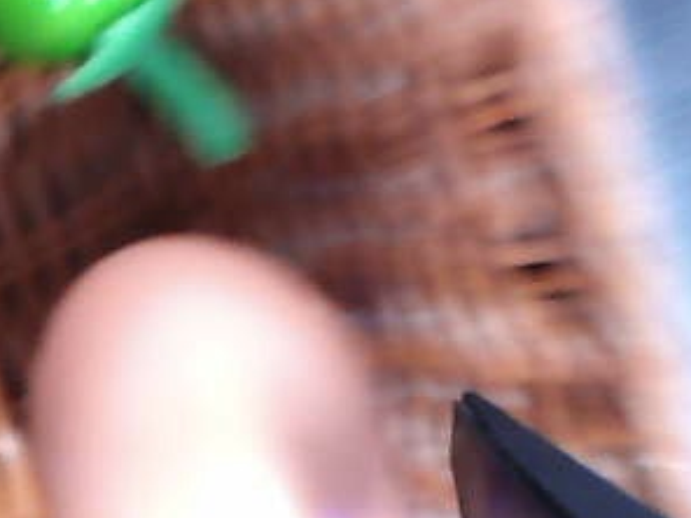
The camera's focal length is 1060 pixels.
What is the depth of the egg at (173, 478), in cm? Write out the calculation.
Physical span ≈ 4.1 cm
Opposite edges: (48, 507), (387, 430)
Span in the image = √((387 − 48)² + (507 − 430)²) = 348 px
Depth = focal length × physical span ÷ span in the image = 1060 × 4.1 ÷ 348 = 12.5 cm
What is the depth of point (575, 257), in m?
0.127
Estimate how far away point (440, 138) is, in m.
0.130
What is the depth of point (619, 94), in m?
0.208
